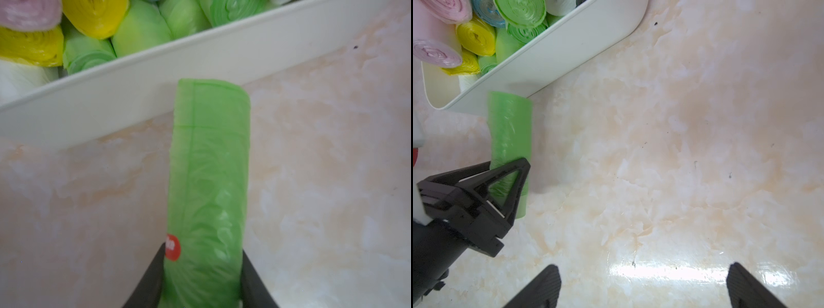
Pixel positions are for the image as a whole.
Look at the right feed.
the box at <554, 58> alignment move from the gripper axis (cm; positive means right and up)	-10.9, 9.7
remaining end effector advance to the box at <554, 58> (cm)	20.4
